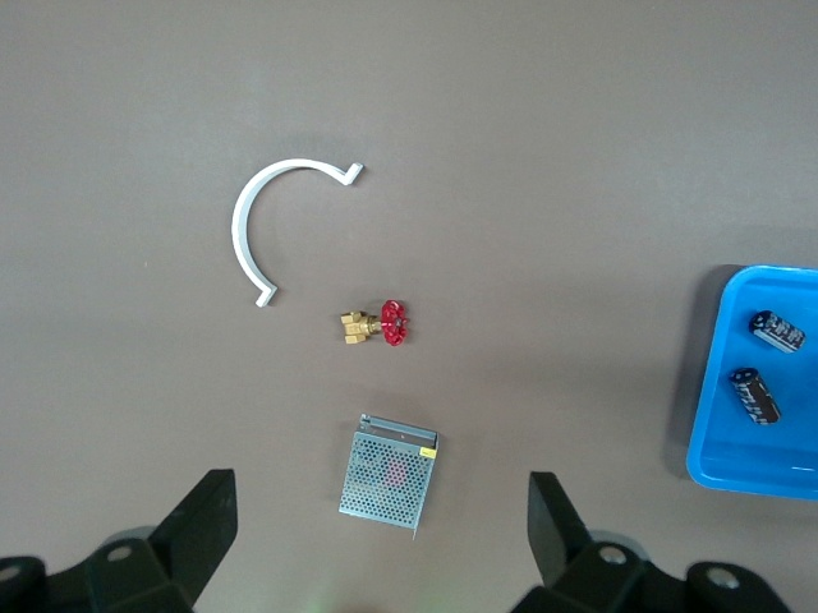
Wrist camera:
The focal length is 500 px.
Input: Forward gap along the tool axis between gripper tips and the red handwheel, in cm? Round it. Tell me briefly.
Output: Roughly 39 cm.
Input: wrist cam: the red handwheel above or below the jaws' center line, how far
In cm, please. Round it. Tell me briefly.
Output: Looks like 3 cm up.
